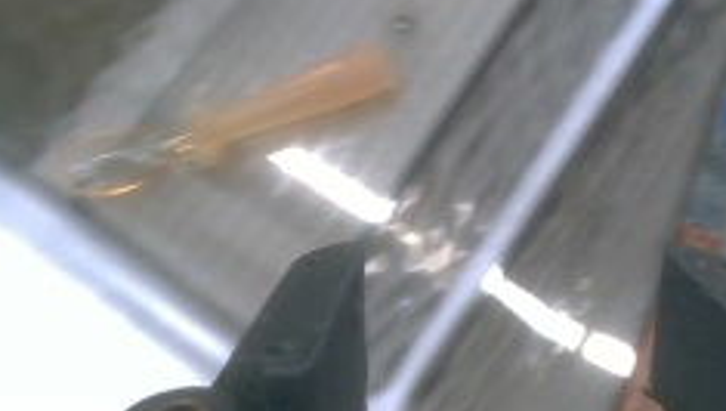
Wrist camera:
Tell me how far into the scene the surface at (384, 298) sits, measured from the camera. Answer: About 22.5 centimetres from the camera.
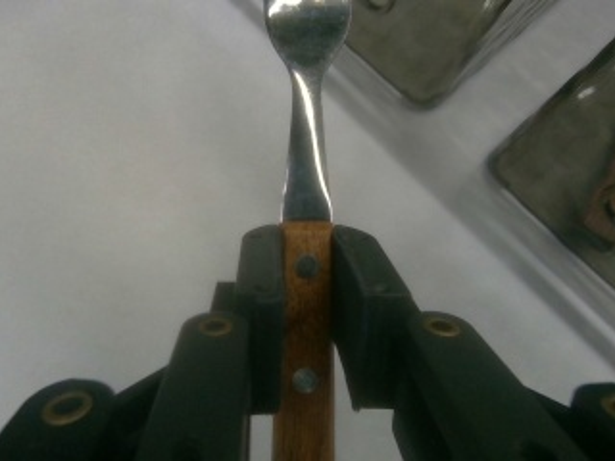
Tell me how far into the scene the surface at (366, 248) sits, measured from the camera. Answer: About 8.7 centimetres from the camera.
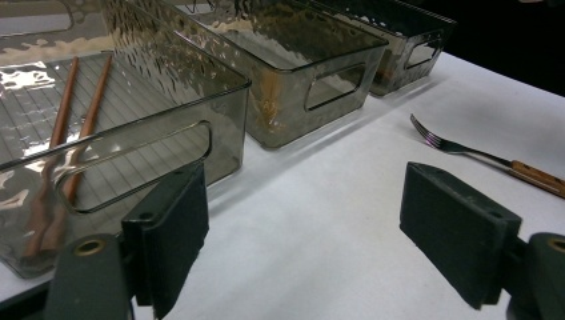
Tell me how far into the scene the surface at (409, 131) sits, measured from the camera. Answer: About 31.2 centimetres from the camera.
